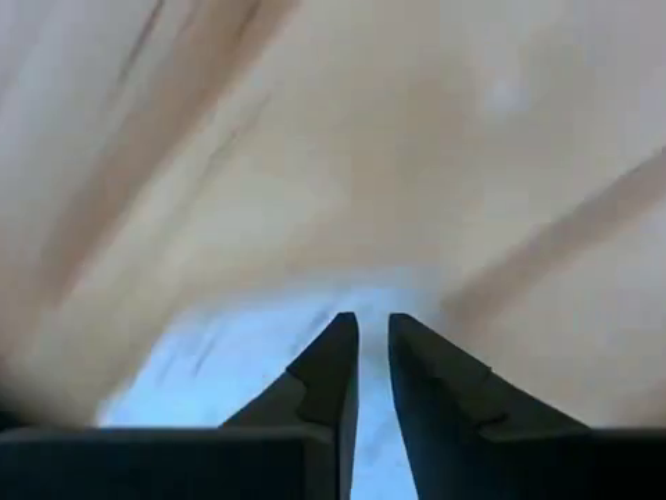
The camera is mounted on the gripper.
[INFO] the white block located at (232, 368) distance from viewpoint: 182 millimeters.
[INFO] more distant: pixel (566, 21) or pixel (4, 161): Pixel (4, 161).
[INFO] estimated 3D distance, pixel (261, 107) to the white block located at (232, 368): 107 millimeters.
[INFO] pixel (140, 353) rearward offset from pixel (507, 24): 77 millimeters.
[INFO] larger camera distance pixel (301, 118) or pixel (4, 185): Pixel (4, 185).
